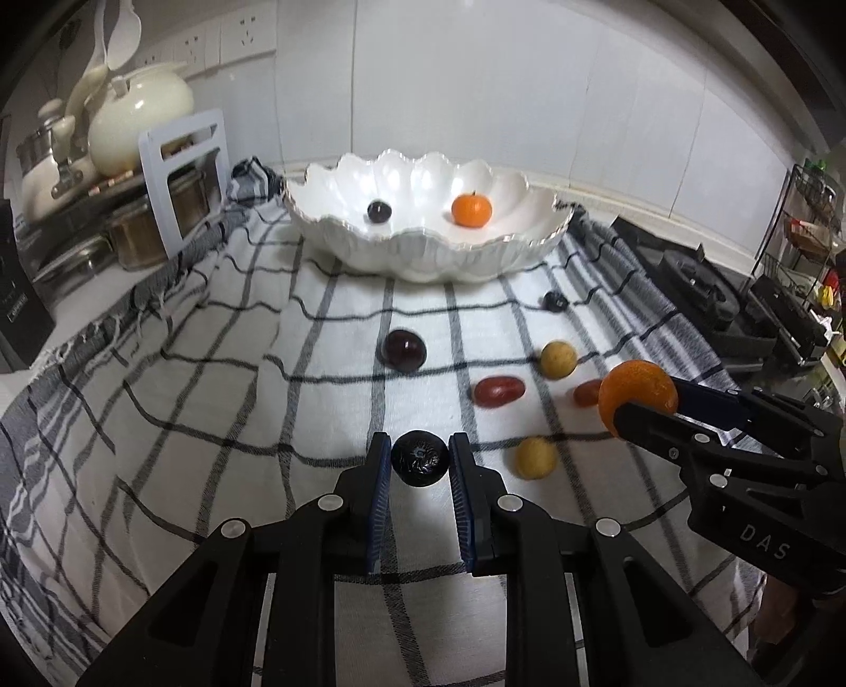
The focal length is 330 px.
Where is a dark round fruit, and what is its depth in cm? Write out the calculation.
Location: (418, 454)
Opposite edges: (399, 437), (440, 478)
Size in the image = sqrt((440 - 399)^2 + (478 - 437)^2) = 58 px
Real size: about 2.1 cm
Distance from the camera = focal length * real size / size in the image = 330 * 2.1 / 58 = 11.9 cm
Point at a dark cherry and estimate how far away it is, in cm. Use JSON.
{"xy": [380, 211], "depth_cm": 32.9}
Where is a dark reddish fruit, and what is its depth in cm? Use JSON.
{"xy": [492, 392], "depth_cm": 18.8}
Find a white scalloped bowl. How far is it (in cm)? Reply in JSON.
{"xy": [418, 244], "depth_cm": 20.0}
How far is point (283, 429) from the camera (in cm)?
15.7
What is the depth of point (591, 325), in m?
0.257
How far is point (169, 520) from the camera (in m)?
0.122
